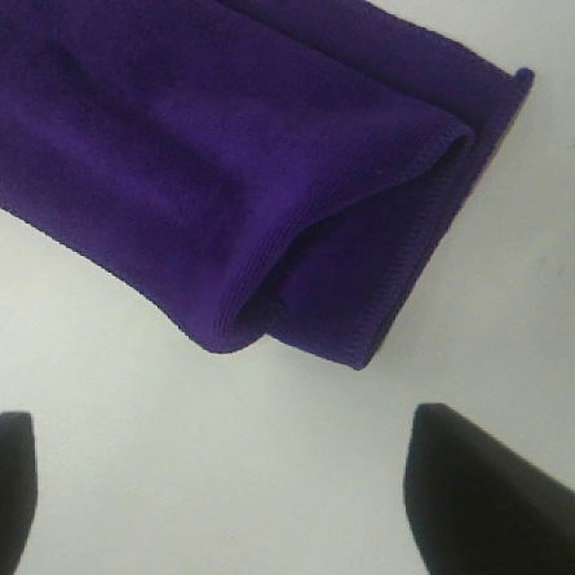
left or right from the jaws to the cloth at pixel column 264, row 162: right
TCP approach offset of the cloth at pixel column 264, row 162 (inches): 4.5
